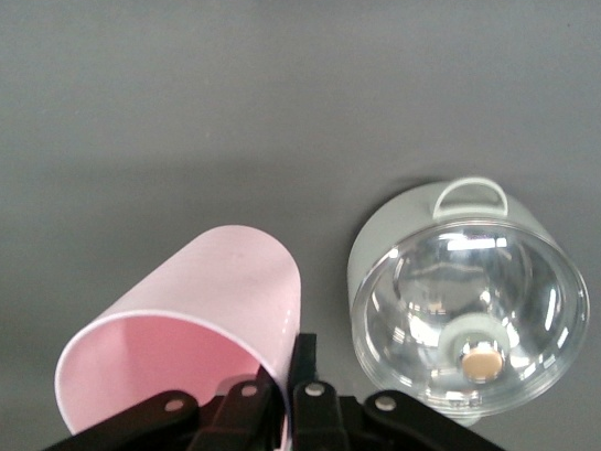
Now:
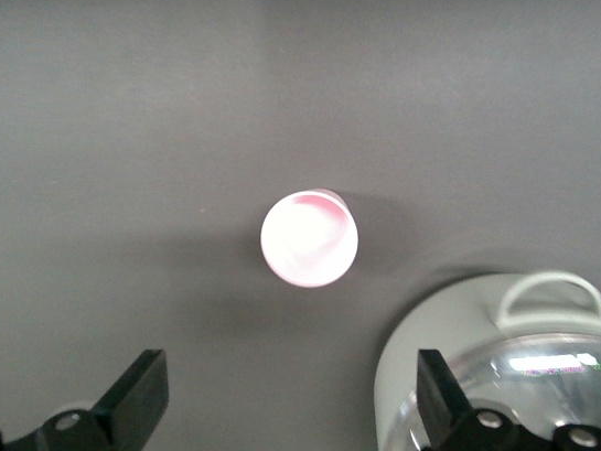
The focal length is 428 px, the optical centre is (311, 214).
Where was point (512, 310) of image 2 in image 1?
[443, 205]
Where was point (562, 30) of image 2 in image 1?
out of view
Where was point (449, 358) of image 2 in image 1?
[398, 240]
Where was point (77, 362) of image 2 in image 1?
[108, 261]
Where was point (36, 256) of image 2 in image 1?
[67, 175]
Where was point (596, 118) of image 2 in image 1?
[522, 58]
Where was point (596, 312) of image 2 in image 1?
[501, 206]
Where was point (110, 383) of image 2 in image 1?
[137, 276]
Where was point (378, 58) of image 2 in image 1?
[351, 6]
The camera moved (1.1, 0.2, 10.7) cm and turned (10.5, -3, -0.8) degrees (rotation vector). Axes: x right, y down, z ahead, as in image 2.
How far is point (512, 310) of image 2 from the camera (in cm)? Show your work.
Match in image 1: (443, 205)
Lens distortion: small
Corrected for the turn = (443, 205) rotated by (-10.5, 3, 0.8) degrees = (470, 287)
Disparity in x = 470 - 512 = -42 px
Pixels from centre = 470 - 311 = 159 px
Depth = (focal length × move right - pixels from centre × move ahead) / disparity = (428 × 1.1 - 159 × 10.7) / (-42) = (470.8 - 1701.3) / (-42) = -1230.5 / (-42) = 29.3 cm
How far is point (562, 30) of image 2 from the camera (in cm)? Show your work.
Match in image 1: out of view, so can't triangulate
Depth ≈ 35.8 cm
